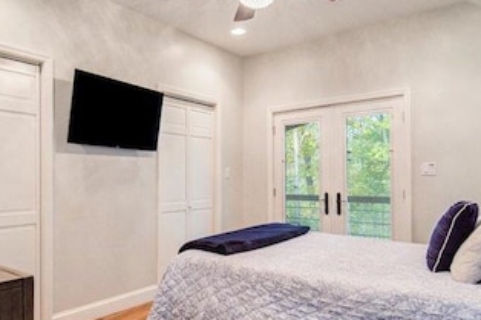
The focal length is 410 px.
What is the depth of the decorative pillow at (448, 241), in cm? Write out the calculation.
Edge pixels: (471, 201), (429, 270)
True size ≈ 42.5 cm
Size in the image = √((471 − 429)² + (270 − 201)²) = 81 px
Depth = focal length × true size / size in the image = 410 × 42.5 / 81 = 215.1 cm
